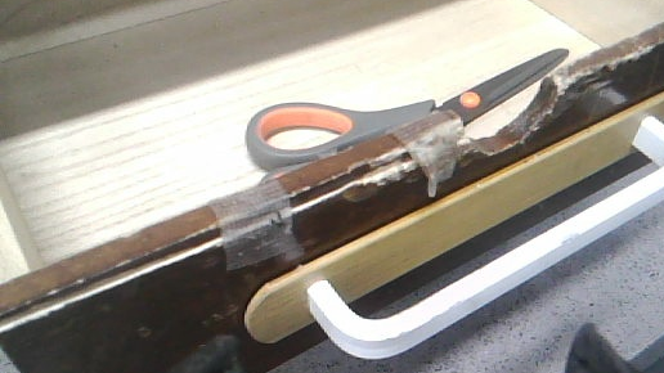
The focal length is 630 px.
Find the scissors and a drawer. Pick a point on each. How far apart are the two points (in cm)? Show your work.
Scissors: pixel (355, 126), depth ≈ 28.3 cm
Drawer: pixel (138, 66), depth ≈ 33.3 cm
Difference in the image plane ≈ 12.5 cm
Depth difference = 33.3 − 28.3 = 5.0 cm
Distance = √(difference in the image plane² + depth difference²) = √(12.5² + 5.0²) = 13.5 cm
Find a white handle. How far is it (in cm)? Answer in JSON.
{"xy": [367, 338], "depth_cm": 18.5}
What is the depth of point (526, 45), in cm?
35.2
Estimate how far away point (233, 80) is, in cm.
32.8
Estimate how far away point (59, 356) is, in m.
0.156
